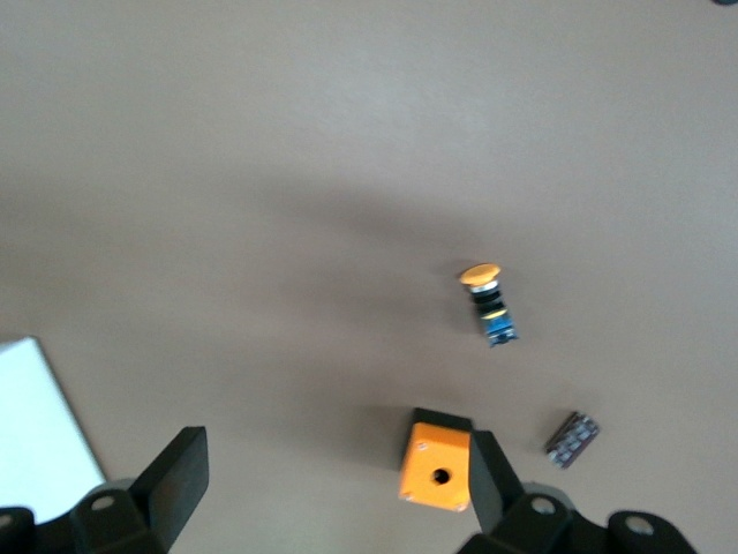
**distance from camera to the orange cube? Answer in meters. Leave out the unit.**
0.465

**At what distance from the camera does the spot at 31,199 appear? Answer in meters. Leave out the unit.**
0.468

